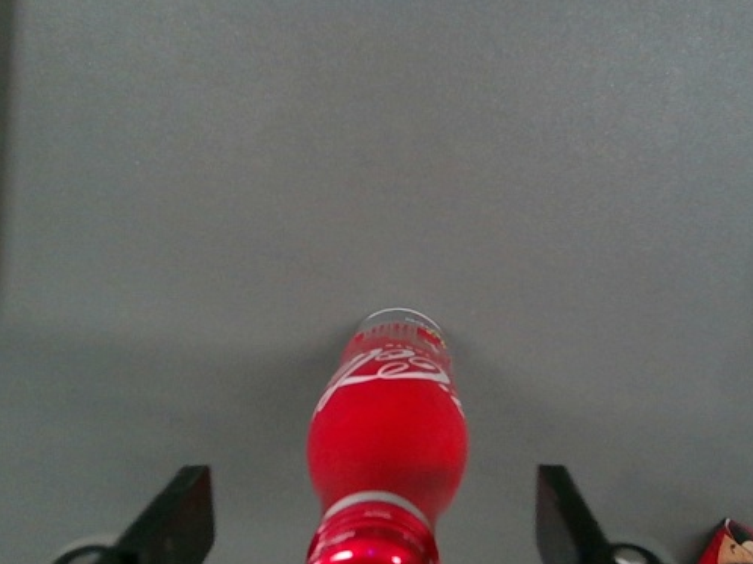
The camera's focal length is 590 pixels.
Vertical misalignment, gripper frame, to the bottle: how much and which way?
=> Up: 0.2 inches.
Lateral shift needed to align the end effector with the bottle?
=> Right: 0.2 inches.
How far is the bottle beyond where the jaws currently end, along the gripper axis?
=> 0.6 inches.
